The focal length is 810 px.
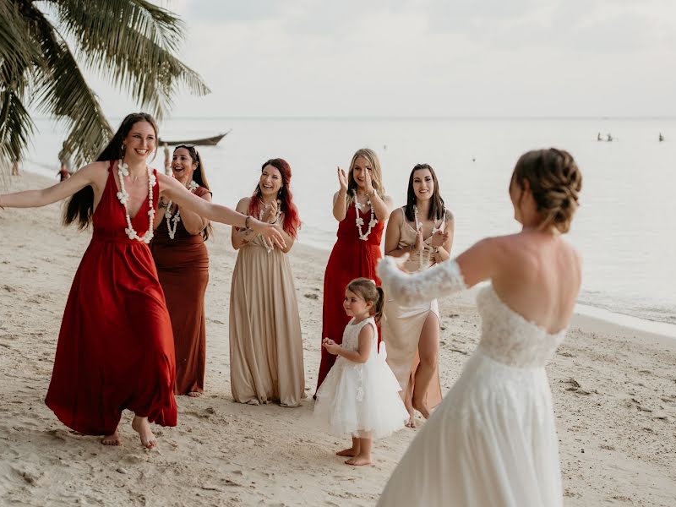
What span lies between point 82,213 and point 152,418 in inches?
58.9

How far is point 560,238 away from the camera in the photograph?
3202 millimetres

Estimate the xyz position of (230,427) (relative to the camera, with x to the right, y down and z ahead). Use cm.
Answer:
(-81, 131, 607)

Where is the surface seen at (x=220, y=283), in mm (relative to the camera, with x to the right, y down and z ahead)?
(-1865, 478, 12920)

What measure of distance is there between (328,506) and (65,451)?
1.73 m

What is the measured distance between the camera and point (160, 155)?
58303mm

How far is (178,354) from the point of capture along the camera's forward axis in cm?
694

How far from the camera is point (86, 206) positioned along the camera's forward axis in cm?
559

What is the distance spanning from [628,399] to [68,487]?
18.3 ft

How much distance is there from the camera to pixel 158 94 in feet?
45.6

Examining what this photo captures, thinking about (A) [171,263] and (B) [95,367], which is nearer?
(B) [95,367]

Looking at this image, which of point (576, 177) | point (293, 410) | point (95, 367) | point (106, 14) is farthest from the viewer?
point (106, 14)

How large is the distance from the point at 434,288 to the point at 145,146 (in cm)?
300

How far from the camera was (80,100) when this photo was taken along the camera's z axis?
43.1 ft

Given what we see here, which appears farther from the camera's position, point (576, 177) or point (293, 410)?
point (293, 410)

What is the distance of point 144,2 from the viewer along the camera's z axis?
1298 cm

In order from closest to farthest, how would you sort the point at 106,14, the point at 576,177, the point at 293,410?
the point at 576,177
the point at 293,410
the point at 106,14

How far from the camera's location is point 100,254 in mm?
5335

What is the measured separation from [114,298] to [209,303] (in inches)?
235

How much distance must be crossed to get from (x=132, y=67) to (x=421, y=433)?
1144cm

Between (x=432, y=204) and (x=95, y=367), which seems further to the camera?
(x=432, y=204)

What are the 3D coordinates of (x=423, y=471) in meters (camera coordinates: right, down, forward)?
(0.33, 0.85, 3.17)

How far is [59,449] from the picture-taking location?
202 inches
